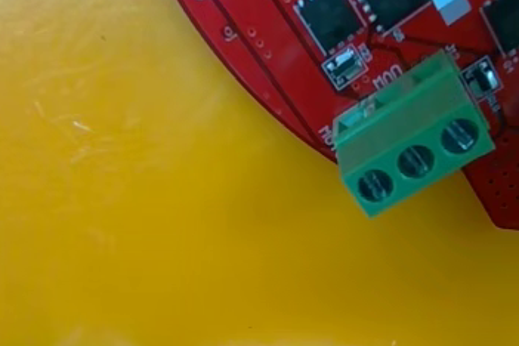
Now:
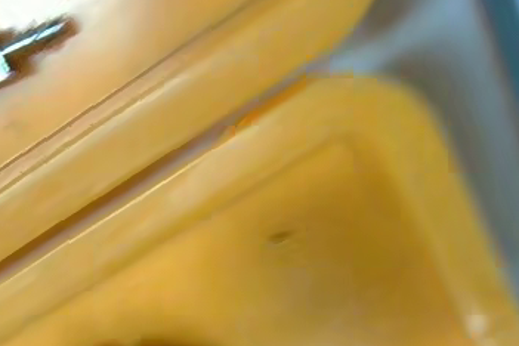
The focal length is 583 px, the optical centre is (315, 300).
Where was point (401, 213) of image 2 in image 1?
out of view
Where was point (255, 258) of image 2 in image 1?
out of view
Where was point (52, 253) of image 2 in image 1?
out of view
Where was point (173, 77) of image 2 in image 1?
out of view
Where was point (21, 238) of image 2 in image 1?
out of view
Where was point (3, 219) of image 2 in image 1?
out of view
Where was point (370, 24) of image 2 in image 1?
out of view
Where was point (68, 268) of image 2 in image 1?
out of view
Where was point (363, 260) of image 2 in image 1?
out of view
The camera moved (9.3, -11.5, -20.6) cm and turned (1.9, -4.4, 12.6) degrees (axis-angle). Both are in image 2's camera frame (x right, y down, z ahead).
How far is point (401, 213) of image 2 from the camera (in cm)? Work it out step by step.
Same point in image 1: out of view, so can't triangulate
Depth by eye ≈ 23.3 cm
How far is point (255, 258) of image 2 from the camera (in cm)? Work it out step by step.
Same point in image 1: out of view, so can't triangulate
Depth by eye ≈ 23.4 cm
